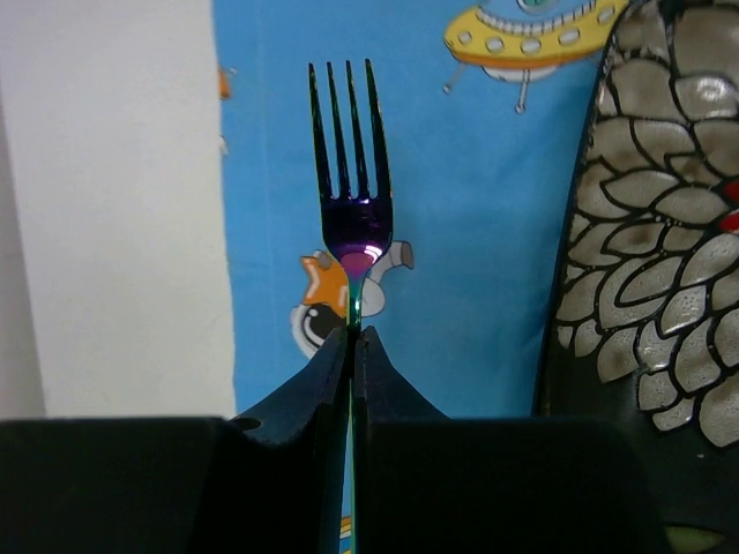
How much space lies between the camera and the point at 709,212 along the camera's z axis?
0.121 meters

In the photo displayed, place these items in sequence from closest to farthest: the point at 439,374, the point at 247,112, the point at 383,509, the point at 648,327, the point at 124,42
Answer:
the point at 383,509, the point at 648,327, the point at 439,374, the point at 247,112, the point at 124,42

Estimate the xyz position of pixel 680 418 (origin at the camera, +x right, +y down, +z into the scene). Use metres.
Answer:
(0.093, 0.042, 0.136)

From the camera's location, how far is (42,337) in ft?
1.197

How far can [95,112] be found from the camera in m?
0.277

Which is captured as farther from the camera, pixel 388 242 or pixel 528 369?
pixel 528 369

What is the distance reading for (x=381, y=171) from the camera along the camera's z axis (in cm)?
14.3

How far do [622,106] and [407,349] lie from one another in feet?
0.379

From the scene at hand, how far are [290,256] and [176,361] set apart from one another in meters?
0.118

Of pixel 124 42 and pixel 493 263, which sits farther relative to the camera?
pixel 124 42

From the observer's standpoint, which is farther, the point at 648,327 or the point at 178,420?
the point at 648,327

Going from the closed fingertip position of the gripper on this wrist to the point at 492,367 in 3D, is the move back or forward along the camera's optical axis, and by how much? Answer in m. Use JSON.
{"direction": "forward", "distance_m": 0.023}

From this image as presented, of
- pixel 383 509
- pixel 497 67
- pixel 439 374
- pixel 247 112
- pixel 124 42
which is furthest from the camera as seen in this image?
pixel 124 42

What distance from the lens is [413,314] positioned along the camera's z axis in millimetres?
186

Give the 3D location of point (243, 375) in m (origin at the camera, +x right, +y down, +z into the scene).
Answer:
(-0.070, 0.052, 0.247)

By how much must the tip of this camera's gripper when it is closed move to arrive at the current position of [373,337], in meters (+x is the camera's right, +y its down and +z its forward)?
(0.006, -0.002, -0.015)

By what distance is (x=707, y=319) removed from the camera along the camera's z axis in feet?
0.422

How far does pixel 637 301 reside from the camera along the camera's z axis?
0.434ft

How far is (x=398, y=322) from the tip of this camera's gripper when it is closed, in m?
0.044

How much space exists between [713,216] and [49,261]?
398 mm

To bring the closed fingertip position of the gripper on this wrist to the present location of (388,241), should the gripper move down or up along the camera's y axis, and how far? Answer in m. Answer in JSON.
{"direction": "up", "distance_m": 0.031}

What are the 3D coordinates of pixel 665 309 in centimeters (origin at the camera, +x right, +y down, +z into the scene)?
(8.5, 0.9, 13.1)

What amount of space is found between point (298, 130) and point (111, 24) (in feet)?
0.494

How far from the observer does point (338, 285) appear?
0.666 feet

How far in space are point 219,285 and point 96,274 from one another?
12.3 cm

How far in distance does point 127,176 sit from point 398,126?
183 millimetres

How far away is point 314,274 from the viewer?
20.9 centimetres
